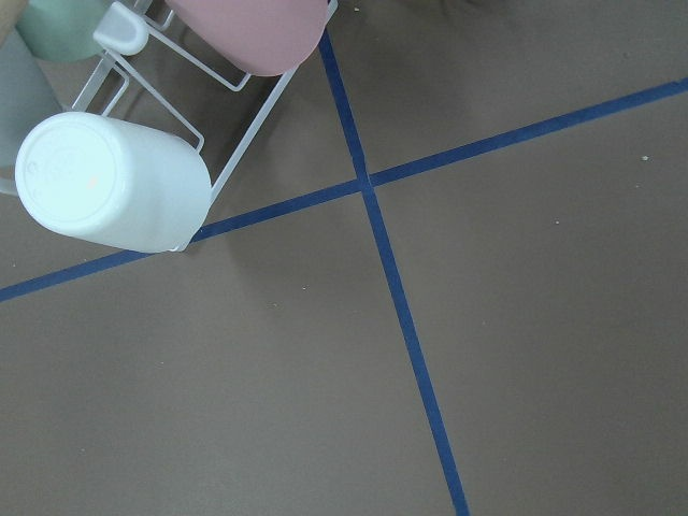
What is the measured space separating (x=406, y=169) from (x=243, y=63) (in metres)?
0.136

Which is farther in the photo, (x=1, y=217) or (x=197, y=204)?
(x=1, y=217)

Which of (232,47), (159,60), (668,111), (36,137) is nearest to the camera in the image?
(36,137)

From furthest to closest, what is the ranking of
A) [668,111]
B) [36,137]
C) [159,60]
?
[159,60] → [668,111] → [36,137]

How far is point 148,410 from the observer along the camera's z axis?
0.392 m

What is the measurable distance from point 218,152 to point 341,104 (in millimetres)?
100

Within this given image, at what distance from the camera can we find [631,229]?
35.8 cm

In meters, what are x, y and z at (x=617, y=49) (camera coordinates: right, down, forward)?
(0.196, -0.151, 0.357)

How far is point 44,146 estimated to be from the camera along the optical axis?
0.226 metres

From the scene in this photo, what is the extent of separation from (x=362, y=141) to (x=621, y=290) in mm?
217

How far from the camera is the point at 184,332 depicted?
38.9 cm

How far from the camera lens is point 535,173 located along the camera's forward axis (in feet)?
1.192

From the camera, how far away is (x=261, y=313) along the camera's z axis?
0.383m

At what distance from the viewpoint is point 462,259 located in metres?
0.369

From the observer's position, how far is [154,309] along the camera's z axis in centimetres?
39.1

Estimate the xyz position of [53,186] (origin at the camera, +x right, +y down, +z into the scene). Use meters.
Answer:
(-0.133, -0.034, 0.227)

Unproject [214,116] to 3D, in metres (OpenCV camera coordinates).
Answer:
(-0.100, -0.111, 0.384)

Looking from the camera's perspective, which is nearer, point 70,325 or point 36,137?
point 36,137

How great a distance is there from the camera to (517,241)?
36.5 cm

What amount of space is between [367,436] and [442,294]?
122 millimetres

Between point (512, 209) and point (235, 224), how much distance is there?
0.679 feet

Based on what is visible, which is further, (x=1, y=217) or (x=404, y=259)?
(x=1, y=217)

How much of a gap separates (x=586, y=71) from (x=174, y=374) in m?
0.382
